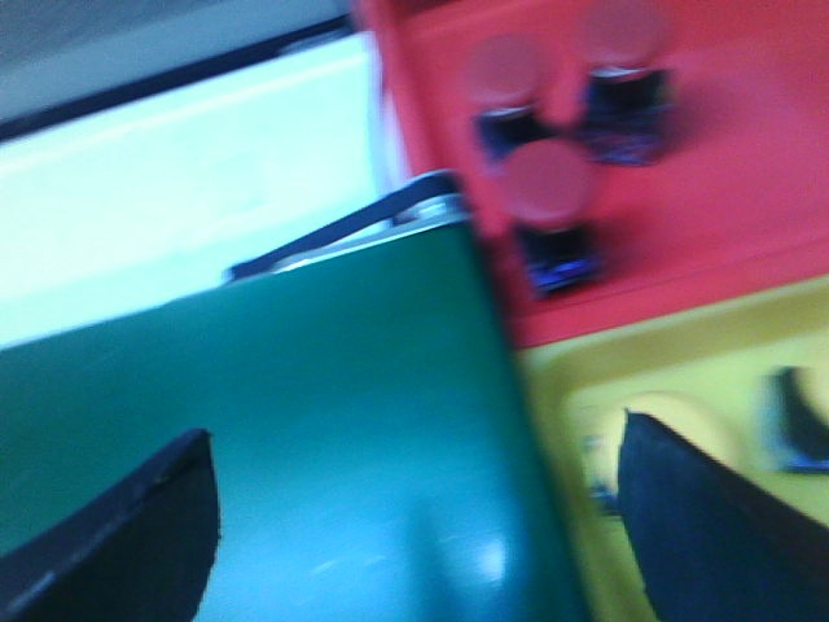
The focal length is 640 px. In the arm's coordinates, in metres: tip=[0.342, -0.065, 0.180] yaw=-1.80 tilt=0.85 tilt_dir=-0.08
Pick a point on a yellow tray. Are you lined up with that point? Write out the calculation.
Yellow tray: at (715, 353)
Where the gripper would land, going straight down: (480, 536)
Error right in the image ≈ 0.098 m
Error up in the image ≈ 0.075 m
Image right, in the arm's axes = (cos(yaw), sin(yaw)) = (cos(-1.80), sin(-1.80)) = (-0.227, -0.974)
Image up, in the arm's axes = (-sin(yaw), cos(yaw)) = (0.974, -0.227)
Move = error right · image right + error up · image up = 0.098 · (-0.227, -0.974) + 0.075 · (0.974, -0.227) = (0.051, -0.112) m
Goal = tip + move = (0.342, -0.065) + (0.051, -0.112) = (0.393, -0.177) m
Length of the move = √(0.051² + (-0.112)²) = 0.123 m
Lined up (within 0.02 m)? 0.123 ≥ 0.02, so no
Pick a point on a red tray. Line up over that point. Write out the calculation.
Red tray: at (715, 223)
Where the gripper would land, going straight down: (480, 536)
Error right in the image ≈ 0.112 m
Error up in the image ≈ 0.138 m
Image right, in the arm's axes = (cos(yaw), sin(yaw)) = (cos(-1.80), sin(-1.80)) = (-0.227, -0.974)
Image up, in the arm's axes = (-sin(yaw), cos(yaw)) = (0.974, -0.227)
Move = error right · image right + error up · image up = 0.112 · (-0.227, -0.974) + 0.138 · (0.974, -0.227) = (0.109, -0.140) m
Goal = tip + move = (0.342, -0.065) + (0.109, -0.140) = (0.451, -0.205) m
Length of the move = √(0.109² + (-0.140)²) = 0.177 m
Lined up to begin with (within 0.02 m)? 0.177 ≥ 0.02, so no
